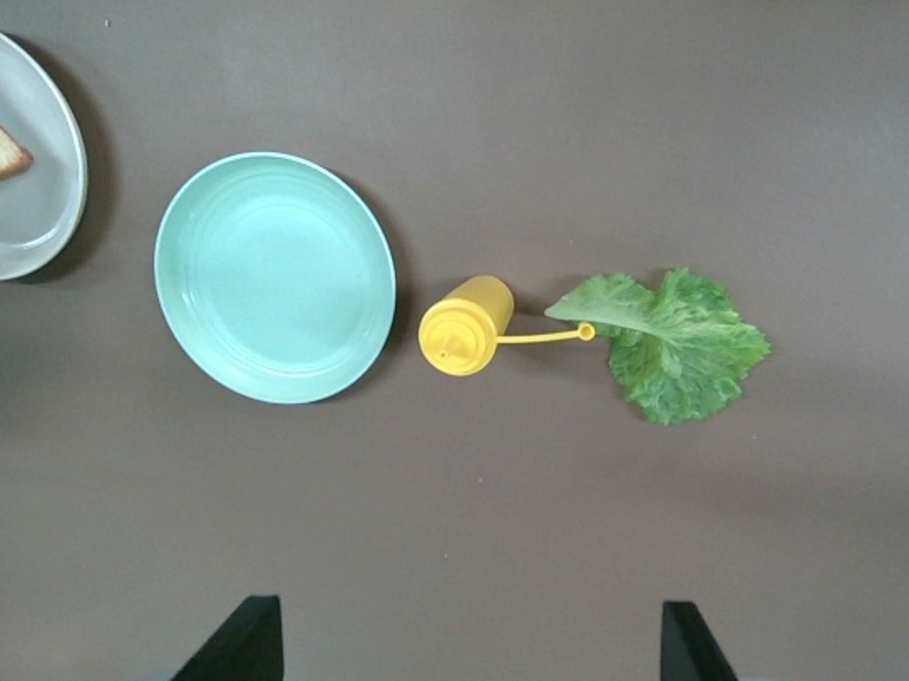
Query: In photo terms, if a rope tied to the leaf is pulled rightwards, does the leaf move away from the centre or toward the centre?
Result: away from the centre
Query: Left or right: which direction should I push the mint green plate at x=275, y=280 to close its gap with the photo's centre line?
Result: right
Query: Suppose the gripper grabbed at its current spot and missed the leaf; from the camera's view, was the leaf to the left or right of the miss?
Result: right
Query: Measuring sideways from the mint green plate at x=275, y=280, which edge of the frame, left or right, could a ruler reach in the shortest distance?
Result: left
